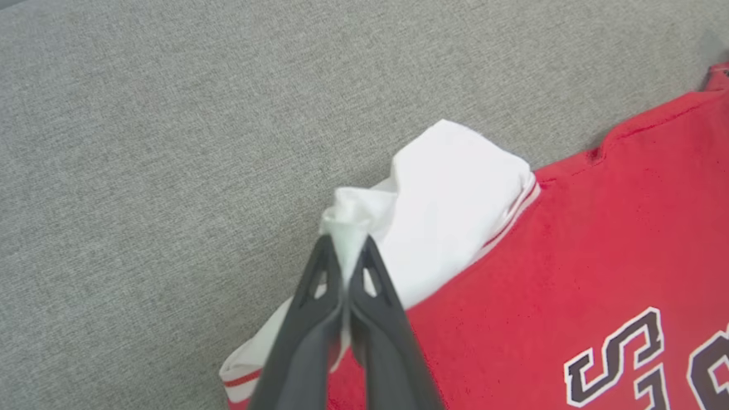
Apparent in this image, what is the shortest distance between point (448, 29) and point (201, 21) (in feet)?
0.464

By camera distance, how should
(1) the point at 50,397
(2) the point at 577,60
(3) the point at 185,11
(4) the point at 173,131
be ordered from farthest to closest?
(2) the point at 577,60, (3) the point at 185,11, (4) the point at 173,131, (1) the point at 50,397

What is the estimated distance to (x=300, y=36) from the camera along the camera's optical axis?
22.4cm

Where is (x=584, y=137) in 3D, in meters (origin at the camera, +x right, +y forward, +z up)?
(0.126, 0.244, 0.039)

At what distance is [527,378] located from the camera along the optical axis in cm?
19.6

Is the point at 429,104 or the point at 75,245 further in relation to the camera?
the point at 429,104

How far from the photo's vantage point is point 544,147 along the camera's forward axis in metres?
0.235

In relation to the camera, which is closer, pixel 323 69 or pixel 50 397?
pixel 50 397

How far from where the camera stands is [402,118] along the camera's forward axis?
22.0 cm

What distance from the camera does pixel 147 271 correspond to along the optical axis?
17.0 cm

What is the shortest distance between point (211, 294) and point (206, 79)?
11.0cm

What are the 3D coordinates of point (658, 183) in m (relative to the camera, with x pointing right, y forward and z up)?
(0.168, 0.243, 0.012)

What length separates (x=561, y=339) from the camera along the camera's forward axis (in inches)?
8.09

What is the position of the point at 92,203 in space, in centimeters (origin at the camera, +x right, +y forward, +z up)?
(-12.3, 17.3, 0.1)

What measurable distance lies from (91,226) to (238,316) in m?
0.078

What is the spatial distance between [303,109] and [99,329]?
13.9 cm

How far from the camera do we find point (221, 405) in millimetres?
163

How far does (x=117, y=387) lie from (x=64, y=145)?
0.372 feet

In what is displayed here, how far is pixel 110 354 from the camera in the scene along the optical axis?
15.8 centimetres

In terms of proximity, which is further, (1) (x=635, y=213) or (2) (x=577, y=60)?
(2) (x=577, y=60)

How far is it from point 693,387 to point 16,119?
0.373 metres

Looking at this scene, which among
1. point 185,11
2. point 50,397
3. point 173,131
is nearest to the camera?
point 50,397

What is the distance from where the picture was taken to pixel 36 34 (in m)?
0.197
